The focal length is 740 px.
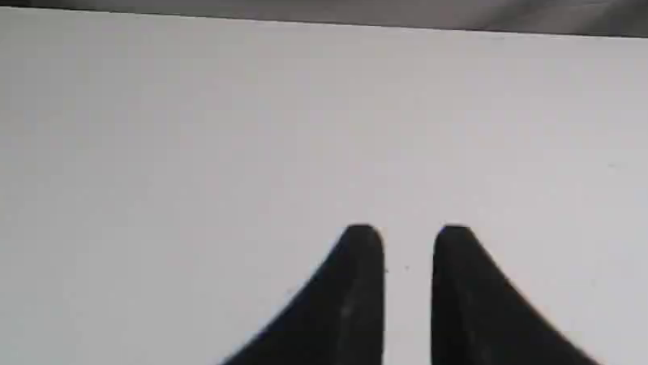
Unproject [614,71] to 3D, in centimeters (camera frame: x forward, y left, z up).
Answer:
(62.6, -25.7, 9.7)

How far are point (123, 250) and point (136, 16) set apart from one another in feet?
1.115

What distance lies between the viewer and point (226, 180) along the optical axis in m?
0.495

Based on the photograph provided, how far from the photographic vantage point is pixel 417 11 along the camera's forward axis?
129.1cm

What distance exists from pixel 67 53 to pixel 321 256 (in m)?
0.336

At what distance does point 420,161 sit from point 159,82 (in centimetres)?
22.8

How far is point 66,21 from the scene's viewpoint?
0.702 metres

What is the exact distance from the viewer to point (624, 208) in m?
0.464

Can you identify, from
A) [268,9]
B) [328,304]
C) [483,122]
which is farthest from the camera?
[268,9]

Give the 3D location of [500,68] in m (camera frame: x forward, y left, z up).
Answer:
(0.630, -0.155, 0.099)

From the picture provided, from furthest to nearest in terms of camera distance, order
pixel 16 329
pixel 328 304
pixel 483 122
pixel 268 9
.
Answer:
pixel 268 9
pixel 483 122
pixel 16 329
pixel 328 304

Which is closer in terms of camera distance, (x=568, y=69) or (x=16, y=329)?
(x=16, y=329)

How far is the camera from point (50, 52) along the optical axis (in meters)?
0.647

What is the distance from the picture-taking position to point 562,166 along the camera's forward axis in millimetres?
504

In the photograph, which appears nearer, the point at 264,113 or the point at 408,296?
the point at 408,296

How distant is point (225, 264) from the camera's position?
42.9cm

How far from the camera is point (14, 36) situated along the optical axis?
670 millimetres

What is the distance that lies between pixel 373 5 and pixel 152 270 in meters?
0.952

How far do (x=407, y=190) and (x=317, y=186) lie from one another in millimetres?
59

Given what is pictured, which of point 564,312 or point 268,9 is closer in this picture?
point 564,312

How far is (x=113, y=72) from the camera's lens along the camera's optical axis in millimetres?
616

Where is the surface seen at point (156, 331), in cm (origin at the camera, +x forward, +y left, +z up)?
(38.9, 8.2, -7.2)

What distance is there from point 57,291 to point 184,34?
32.9cm
